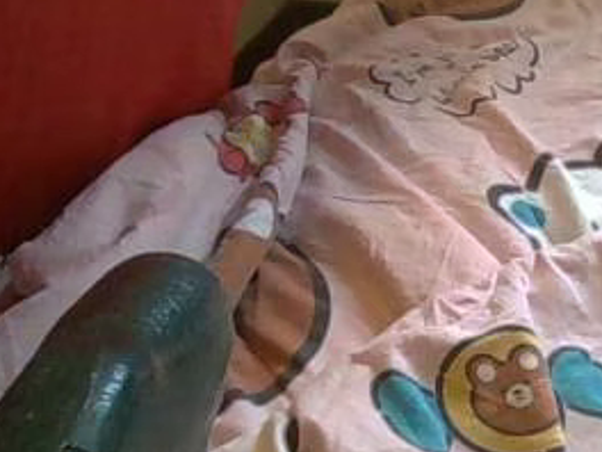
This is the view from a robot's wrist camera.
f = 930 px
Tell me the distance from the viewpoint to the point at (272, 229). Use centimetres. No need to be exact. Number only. 61
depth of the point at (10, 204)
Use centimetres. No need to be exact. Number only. 59
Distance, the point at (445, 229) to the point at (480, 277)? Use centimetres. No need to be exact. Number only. 6
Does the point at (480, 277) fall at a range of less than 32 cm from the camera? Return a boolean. False
